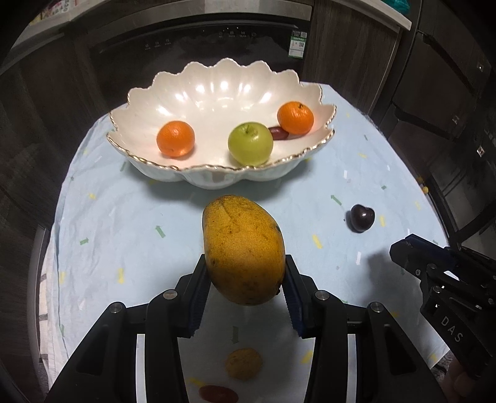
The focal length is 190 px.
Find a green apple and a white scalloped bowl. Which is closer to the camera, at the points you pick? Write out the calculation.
Green apple: pixel (250, 143), depth ~ 18.0 cm
White scalloped bowl: pixel (219, 97), depth ~ 28.5 cm
Compare the depths: 18.0 < 28.5
Answer: green apple
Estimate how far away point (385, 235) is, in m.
0.18
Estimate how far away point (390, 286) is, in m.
0.15
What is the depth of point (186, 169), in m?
0.13
